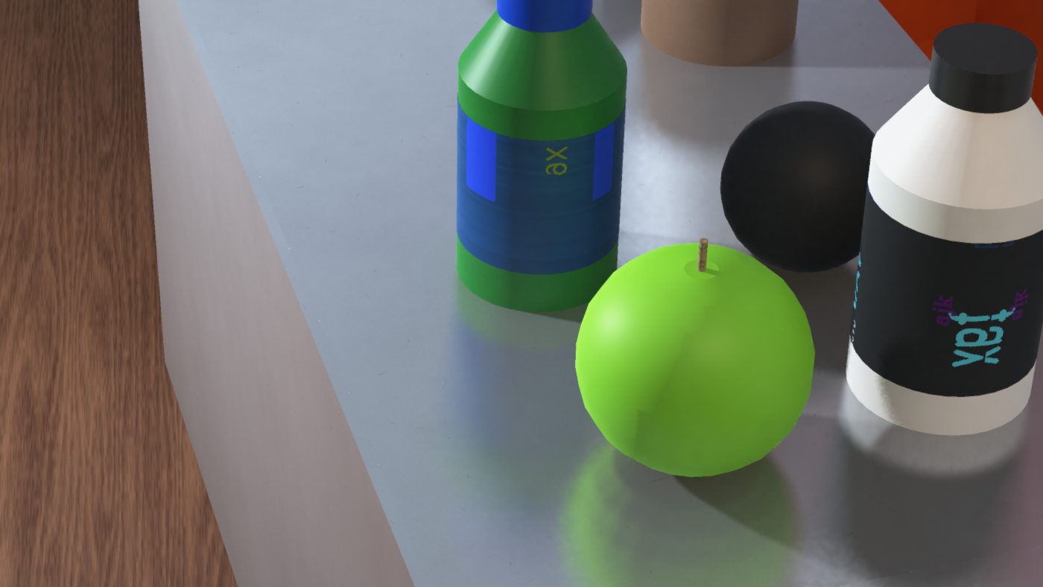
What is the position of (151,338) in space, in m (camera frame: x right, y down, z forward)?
(-0.178, 0.022, 1.243)

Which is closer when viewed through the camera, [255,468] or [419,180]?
[419,180]

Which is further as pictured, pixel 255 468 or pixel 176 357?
pixel 176 357

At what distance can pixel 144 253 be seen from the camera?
4.271 feet

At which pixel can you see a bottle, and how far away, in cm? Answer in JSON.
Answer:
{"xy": [953, 243], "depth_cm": 75.3}

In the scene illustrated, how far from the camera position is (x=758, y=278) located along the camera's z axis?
2.465 ft

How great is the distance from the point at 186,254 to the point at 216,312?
2.65 inches

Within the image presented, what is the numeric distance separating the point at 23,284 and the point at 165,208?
0.562ft

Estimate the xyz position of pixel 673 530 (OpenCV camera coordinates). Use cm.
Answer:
(4.4, 6.9, 75.4)

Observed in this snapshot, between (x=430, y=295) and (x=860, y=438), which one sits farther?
(x=430, y=295)

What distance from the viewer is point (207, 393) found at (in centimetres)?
109.7

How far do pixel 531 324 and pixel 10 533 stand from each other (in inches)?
14.88

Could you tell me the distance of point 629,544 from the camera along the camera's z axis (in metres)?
0.749

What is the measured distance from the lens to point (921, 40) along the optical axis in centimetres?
122.1

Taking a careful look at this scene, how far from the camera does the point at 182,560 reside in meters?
1.112

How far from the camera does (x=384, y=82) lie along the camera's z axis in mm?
960

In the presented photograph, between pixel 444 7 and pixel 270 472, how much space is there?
195mm

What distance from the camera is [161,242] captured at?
117.0 cm
